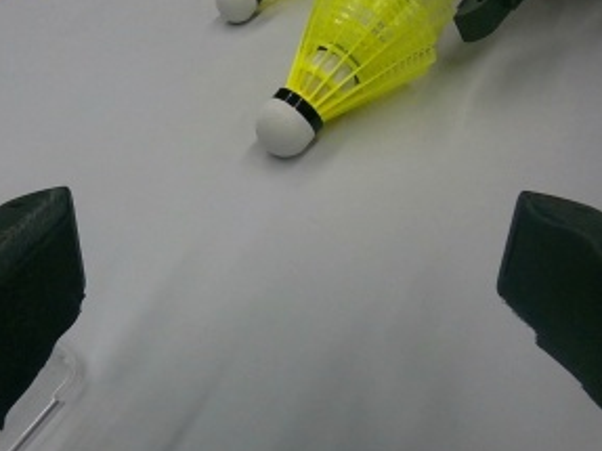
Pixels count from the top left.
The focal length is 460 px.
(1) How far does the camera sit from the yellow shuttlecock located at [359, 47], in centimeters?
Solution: Around 20.7 cm.
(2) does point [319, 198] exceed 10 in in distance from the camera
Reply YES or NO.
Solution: NO
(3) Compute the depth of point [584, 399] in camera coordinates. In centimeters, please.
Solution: The camera is 13.8 cm from point [584, 399].
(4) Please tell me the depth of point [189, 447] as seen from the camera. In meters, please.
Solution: Somewhere near 0.136 m.
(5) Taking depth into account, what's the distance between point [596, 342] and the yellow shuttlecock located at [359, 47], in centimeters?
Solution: roughly 16.8 cm
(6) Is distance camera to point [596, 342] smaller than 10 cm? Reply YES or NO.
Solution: YES
